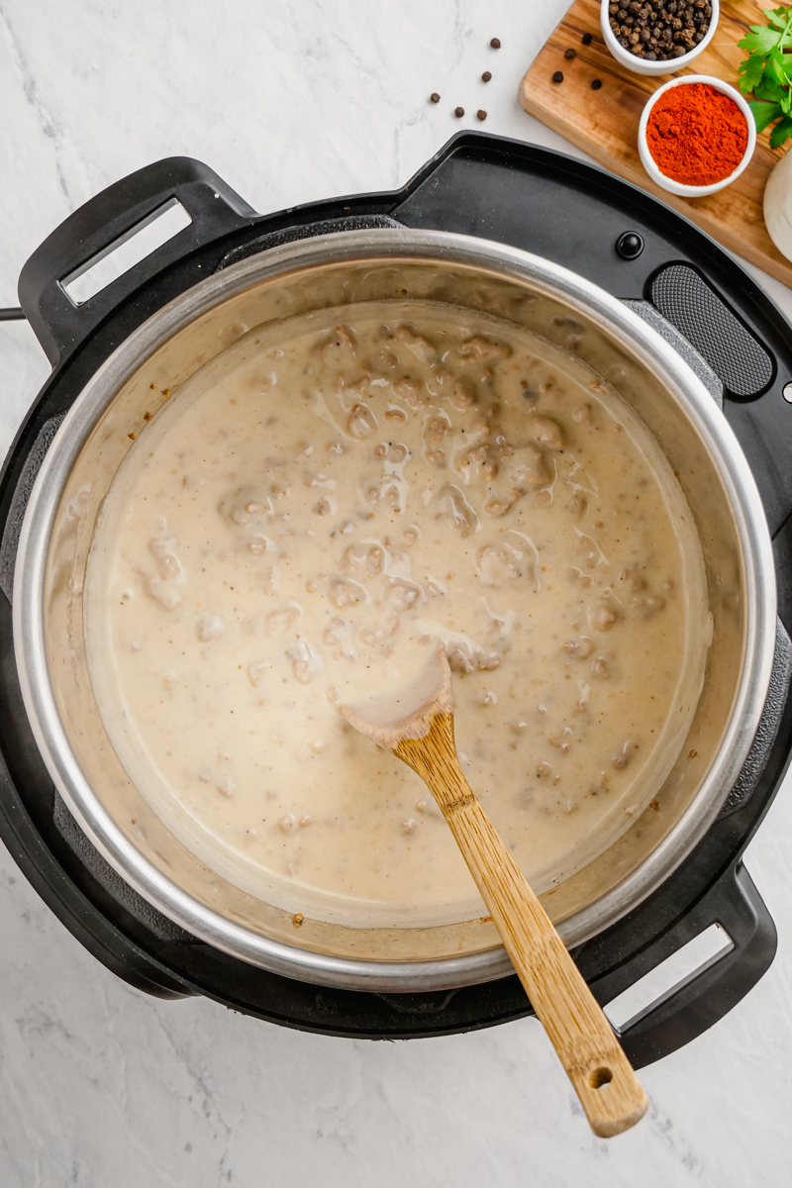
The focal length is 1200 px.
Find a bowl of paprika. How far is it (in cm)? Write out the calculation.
Location: (696, 136)
Opposite edges: (671, 192), (720, 79)
Size in pixels = √((720 - 671)² + (192 - 79)²) = 123 px
True size ≈ 4.8 cm
Depth = focal length × true size / size in pixels = 1200 × 4.8 / 123 = 46.8 cm
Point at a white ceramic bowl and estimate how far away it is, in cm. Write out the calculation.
Location: (650, 160)
Opposite edges: (665, 189), (726, 82)
Size in pixels = √((726 - 665)² + (189 - 82)²) = 123 px
True size ≈ 4.8 cm
Depth = focal length × true size / size in pixels = 1200 × 4.8 / 123 = 46.8 cm
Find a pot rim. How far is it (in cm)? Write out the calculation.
Location: (387, 251)
Opposite edges: (66, 798), (708, 394)
Size in pixels = √((708 - 66)² + (798 - 394)²) = 759 px
True size ≈ 24.5 cm
Depth = focal length × true size / size in pixels = 1200 × 24.5 / 759 = 38.7 cm
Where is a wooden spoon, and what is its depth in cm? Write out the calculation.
Location: (508, 901)
Opposite edges: (398, 690), (626, 1129)
Size in pixels = √((626 - 398)² + (1129 - 690)²) = 495 px
True size ≈ 14.8 cm
Depth = focal length × true size / size in pixels = 1200 × 14.8 / 495 = 35.9 cm
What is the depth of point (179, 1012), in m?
0.489
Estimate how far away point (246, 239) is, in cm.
39.8
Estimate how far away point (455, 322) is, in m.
0.449
